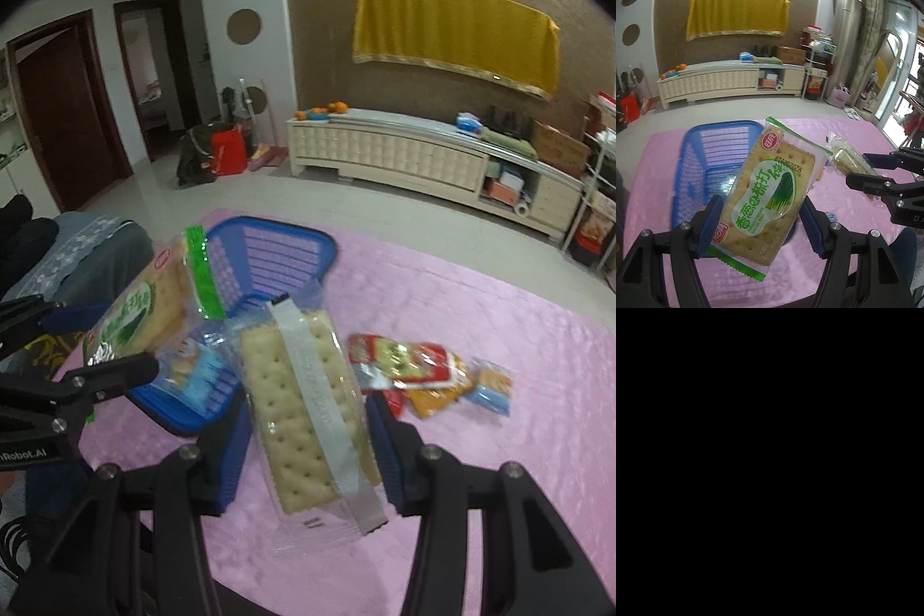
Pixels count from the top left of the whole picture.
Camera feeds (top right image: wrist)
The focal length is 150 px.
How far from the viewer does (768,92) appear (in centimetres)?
160.8

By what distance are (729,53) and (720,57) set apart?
0.125 m

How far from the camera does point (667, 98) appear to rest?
1229mm

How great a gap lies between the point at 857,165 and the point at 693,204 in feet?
0.894

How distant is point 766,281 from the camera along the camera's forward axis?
0.643 feet

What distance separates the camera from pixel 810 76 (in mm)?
1556

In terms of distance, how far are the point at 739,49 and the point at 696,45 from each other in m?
0.533

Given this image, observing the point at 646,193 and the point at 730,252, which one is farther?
the point at 646,193

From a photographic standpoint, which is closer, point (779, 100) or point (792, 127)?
point (792, 127)

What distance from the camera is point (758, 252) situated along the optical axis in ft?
0.294

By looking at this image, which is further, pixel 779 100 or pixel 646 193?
pixel 779 100

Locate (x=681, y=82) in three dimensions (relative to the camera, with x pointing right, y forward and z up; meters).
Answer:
(-0.903, 1.172, 0.757)

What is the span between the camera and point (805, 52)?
4.506 ft

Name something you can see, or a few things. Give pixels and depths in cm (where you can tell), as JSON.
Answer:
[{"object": "cream cabinet", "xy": [731, 80], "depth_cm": 137.3}, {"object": "blue plastic basket", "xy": [691, 147], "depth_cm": 27.9}, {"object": "green-and-clear cracker pack", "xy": [769, 194]}]

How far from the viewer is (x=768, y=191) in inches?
4.06

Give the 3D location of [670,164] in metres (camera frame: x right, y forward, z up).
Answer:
(-0.291, 0.353, -0.030)

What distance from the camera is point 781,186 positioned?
0.344ft

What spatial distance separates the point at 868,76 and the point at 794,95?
1.298 metres
